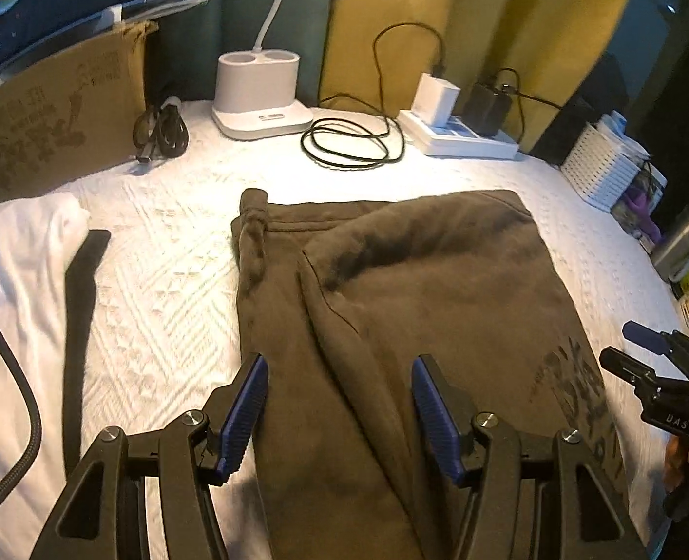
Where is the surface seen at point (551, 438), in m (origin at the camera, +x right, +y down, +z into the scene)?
(0.064, 0.048, 0.066)

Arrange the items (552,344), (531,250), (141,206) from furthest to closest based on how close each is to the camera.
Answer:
(531,250), (141,206), (552,344)

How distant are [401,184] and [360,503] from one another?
0.245 meters

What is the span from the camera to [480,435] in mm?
70

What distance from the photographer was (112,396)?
0.361ft

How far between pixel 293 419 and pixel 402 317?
0.075 metres

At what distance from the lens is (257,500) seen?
0.103m

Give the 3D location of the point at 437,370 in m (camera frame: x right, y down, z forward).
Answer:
(0.034, 0.033, 0.102)

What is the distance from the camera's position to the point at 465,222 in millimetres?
195

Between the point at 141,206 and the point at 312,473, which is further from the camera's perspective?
the point at 141,206

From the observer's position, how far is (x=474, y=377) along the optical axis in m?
0.140

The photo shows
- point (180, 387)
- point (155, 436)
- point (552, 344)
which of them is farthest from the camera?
point (552, 344)

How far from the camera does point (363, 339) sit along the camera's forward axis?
13.4cm

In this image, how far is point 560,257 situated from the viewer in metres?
0.256

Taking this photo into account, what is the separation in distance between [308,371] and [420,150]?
10.84 inches

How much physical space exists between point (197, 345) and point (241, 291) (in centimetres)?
3.8

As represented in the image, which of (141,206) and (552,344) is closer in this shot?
(552,344)

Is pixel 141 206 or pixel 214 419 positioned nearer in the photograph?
pixel 214 419

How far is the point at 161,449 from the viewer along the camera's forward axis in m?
0.058

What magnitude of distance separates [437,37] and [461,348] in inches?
12.40

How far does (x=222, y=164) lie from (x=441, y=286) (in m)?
0.198

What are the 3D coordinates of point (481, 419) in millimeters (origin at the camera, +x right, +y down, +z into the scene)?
(40, 41, 74)

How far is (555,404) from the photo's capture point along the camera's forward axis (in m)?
0.132
